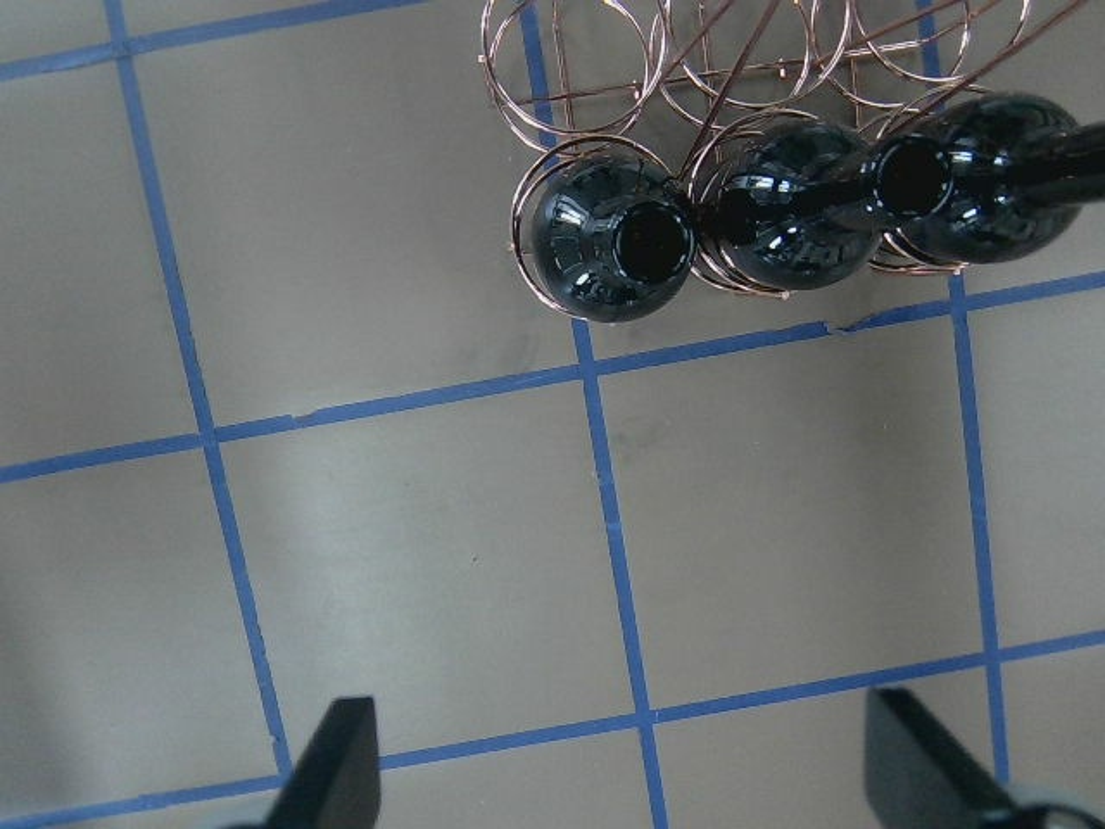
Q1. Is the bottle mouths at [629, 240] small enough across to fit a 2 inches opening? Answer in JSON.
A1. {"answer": true}

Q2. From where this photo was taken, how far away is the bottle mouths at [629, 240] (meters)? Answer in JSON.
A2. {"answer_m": 0.248}

